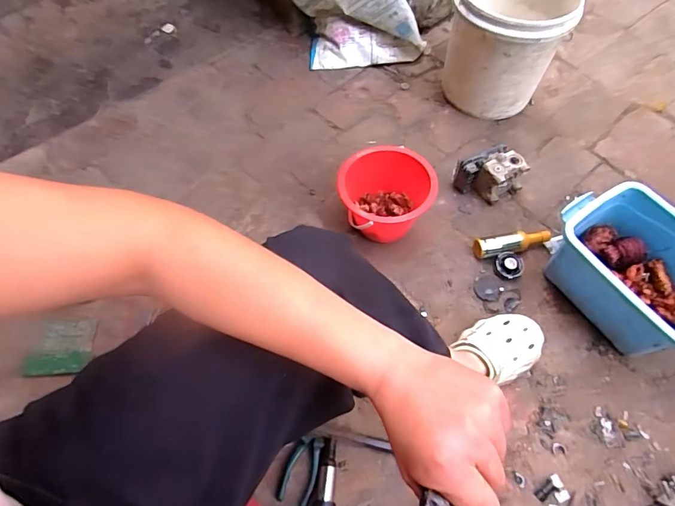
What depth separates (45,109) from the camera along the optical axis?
1.14 metres

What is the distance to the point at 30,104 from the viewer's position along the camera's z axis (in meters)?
1.14

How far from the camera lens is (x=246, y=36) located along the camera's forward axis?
123.8cm

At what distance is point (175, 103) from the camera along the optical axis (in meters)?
1.14

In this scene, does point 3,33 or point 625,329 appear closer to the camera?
point 625,329

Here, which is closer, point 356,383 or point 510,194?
point 356,383

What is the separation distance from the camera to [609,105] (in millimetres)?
1043

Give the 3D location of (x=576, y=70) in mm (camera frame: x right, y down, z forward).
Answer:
(610, -465, 1103)

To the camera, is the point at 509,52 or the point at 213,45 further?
the point at 213,45

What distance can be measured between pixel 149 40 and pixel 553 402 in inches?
52.57

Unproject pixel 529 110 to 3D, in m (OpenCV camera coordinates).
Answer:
(0.462, -0.341, 1.038)

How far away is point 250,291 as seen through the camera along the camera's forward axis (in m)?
0.32

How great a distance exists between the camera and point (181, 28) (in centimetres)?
124.8

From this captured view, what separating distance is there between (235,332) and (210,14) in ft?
4.05

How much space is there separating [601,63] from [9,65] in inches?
61.93

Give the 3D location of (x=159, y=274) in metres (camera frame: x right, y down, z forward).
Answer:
(-0.122, 0.015, 0.297)

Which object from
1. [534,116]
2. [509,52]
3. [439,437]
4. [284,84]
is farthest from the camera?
[284,84]

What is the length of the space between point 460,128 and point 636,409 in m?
0.67

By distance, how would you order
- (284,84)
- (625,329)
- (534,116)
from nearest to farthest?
(625,329), (534,116), (284,84)

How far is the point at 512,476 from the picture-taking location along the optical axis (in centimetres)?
68.3

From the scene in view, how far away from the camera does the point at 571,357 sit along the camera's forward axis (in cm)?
76.9

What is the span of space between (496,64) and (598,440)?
726 millimetres

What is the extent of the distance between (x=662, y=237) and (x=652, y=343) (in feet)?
0.63
